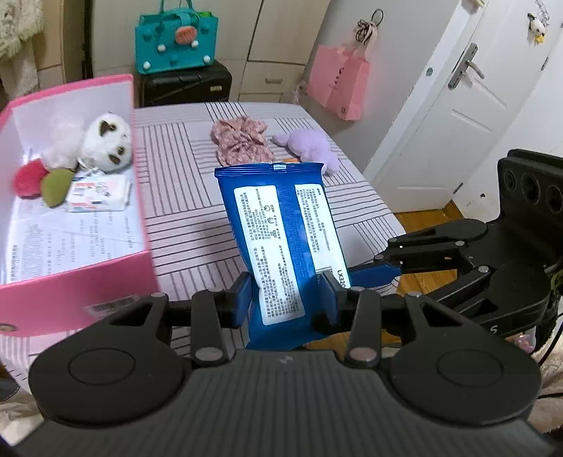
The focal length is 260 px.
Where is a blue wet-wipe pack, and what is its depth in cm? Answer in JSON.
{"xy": [276, 205], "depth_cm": 17.5}
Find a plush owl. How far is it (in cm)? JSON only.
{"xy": [106, 145], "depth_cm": 25.2}
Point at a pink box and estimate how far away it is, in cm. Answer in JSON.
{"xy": [114, 281], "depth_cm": 14.7}
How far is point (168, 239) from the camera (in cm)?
27.3
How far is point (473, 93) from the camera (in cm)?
82.0
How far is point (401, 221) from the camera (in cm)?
144.9
